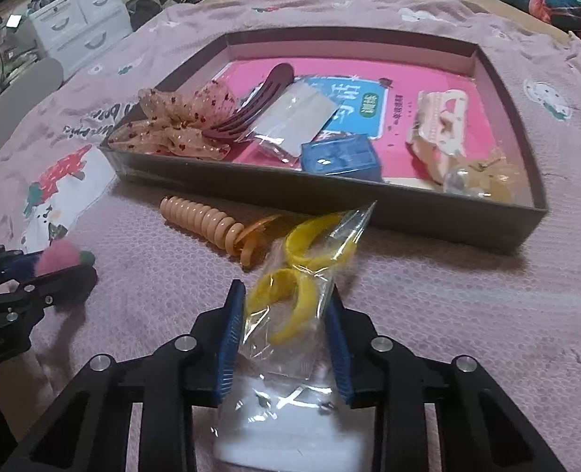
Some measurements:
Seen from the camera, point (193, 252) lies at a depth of 6.3 inches.
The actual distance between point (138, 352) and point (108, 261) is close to 2.8 inches.
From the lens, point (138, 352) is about 5.1 inches away.
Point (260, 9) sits 15.8 inches from the camera.
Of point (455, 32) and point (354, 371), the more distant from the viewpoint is point (455, 32).
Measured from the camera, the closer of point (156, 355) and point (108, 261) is point (156, 355).
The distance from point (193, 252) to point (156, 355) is 3.7 inches.
